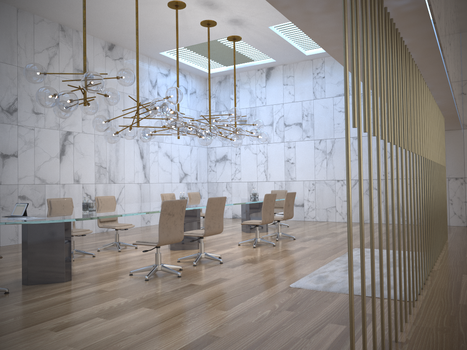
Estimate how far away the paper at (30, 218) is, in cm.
448.1
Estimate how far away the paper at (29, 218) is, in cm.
448.1
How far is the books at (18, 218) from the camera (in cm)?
458.6
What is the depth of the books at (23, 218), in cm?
452.7
